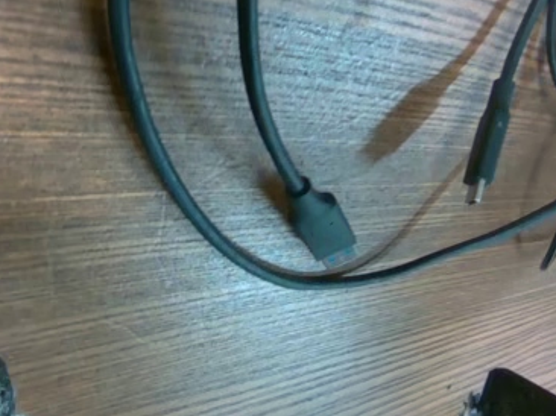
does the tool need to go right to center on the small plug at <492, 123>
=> yes
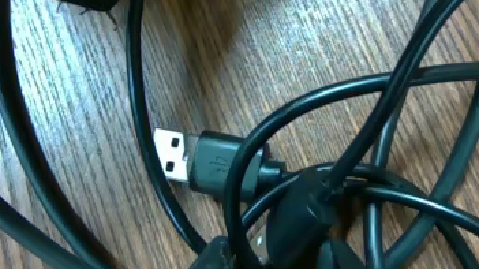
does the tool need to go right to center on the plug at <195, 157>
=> no
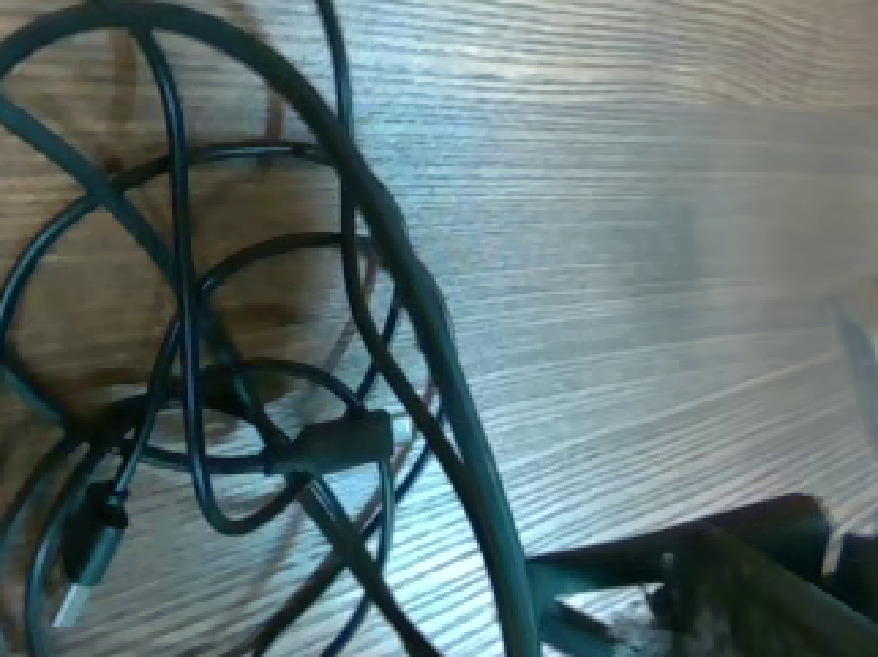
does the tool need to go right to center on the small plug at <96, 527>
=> no
